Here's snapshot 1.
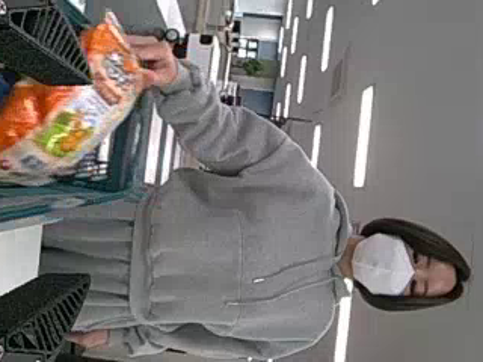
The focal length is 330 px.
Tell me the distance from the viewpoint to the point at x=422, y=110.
10.0 feet

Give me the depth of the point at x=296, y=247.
2.4 feet

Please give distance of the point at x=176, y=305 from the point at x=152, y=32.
12.1 feet

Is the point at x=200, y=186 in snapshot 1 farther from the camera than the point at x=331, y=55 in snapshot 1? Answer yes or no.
no

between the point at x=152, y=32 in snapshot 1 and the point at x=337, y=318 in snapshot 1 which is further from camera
the point at x=337, y=318 in snapshot 1

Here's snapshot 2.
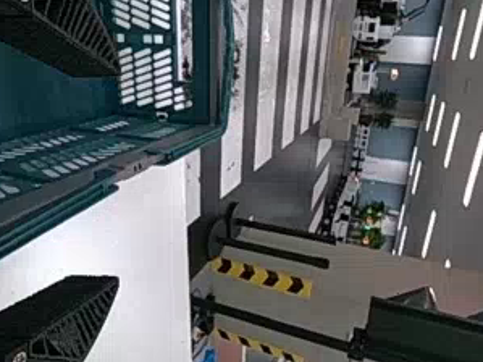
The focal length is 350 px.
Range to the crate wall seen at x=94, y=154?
1.0 feet

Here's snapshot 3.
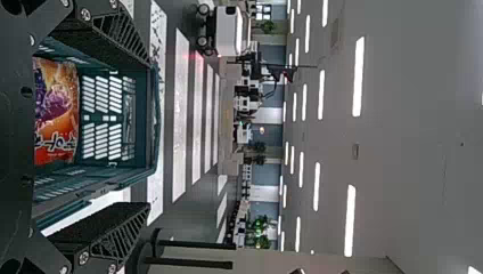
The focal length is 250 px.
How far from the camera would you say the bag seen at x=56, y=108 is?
1.2 feet

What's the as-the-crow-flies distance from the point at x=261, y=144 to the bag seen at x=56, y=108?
46.4 feet

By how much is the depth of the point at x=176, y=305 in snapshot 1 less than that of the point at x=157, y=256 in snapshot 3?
6.7 feet

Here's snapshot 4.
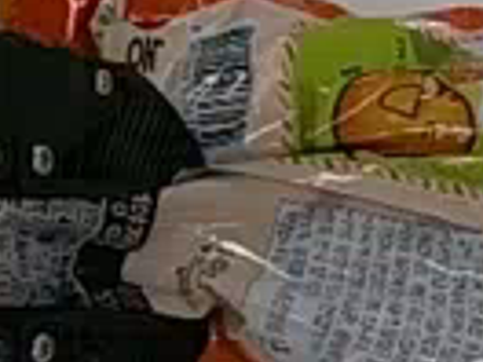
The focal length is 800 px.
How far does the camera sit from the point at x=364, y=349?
0.5 feet

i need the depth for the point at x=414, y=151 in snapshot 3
8.2 feet

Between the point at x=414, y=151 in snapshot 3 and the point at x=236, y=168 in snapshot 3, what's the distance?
15.9 feet

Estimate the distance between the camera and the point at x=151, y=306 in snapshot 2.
2.0 feet

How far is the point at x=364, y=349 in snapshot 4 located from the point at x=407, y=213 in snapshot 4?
0.1 feet

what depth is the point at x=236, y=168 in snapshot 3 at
22.7 feet

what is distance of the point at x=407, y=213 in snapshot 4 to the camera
0.6 feet

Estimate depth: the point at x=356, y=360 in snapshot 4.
0.5 feet

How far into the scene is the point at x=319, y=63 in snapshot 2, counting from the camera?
17.8 feet

